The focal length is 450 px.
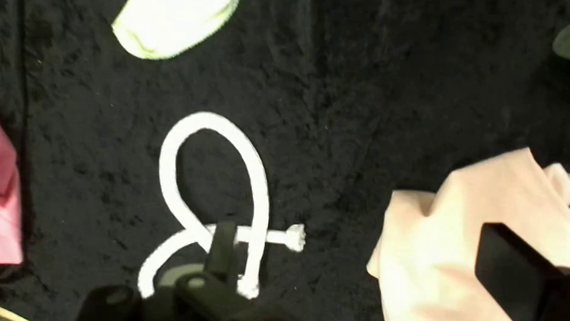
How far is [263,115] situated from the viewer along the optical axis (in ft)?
1.246

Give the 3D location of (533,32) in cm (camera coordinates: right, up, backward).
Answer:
(18.0, 9.2, -33.3)

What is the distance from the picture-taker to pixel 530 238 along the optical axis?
31.8 cm

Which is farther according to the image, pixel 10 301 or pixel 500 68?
pixel 10 301

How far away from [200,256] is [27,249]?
0.611 ft

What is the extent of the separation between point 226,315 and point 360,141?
0.292 m

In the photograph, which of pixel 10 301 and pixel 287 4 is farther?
pixel 10 301

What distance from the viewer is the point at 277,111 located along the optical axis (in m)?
0.377

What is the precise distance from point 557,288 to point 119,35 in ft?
1.189

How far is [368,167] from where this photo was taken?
0.376 metres

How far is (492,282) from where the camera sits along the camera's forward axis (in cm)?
15.1

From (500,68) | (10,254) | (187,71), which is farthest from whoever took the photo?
(10,254)

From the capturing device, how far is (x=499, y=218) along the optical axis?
32.1 centimetres

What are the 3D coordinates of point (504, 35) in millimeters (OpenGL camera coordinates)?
(161, 92, -336)

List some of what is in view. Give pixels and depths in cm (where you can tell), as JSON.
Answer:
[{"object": "peach cloth", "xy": [438, 257], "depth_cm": 32.8}, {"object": "white rope", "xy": [259, 190]}]

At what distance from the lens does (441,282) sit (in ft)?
1.076

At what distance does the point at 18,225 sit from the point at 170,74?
212 mm

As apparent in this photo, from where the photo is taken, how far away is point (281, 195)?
0.393m
